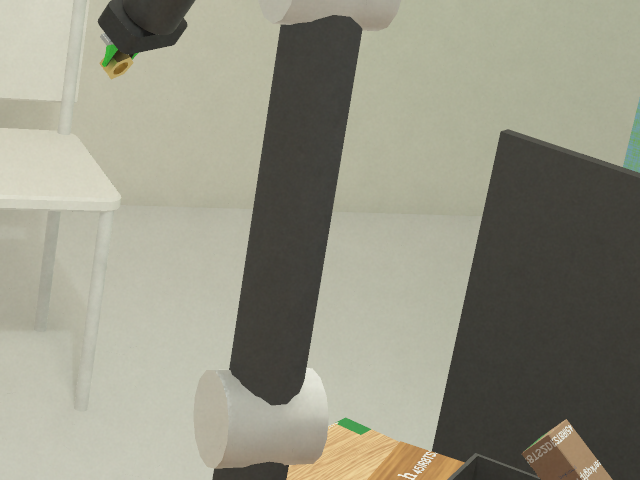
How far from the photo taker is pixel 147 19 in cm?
178.4

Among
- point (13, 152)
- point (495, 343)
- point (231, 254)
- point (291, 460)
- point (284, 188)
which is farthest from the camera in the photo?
point (231, 254)

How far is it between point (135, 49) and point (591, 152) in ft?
11.07

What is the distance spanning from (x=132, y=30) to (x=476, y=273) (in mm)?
545

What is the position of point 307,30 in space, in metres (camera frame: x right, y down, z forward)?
(-0.010, -0.169, 1.328)

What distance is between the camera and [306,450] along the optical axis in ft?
4.76

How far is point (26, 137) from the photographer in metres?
3.42

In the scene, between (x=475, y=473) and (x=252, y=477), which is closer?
(x=252, y=477)

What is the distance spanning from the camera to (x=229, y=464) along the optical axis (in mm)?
1434

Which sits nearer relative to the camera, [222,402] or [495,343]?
[222,402]

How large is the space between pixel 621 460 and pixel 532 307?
0.697 feet

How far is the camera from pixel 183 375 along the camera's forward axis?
11.660 ft

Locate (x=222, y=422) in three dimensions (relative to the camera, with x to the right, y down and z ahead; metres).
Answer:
(-0.084, 0.158, 1.421)

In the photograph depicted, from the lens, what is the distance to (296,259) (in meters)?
1.39

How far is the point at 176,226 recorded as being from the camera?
4.42 metres

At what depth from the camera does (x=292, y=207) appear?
1.37 metres

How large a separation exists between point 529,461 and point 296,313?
266mm
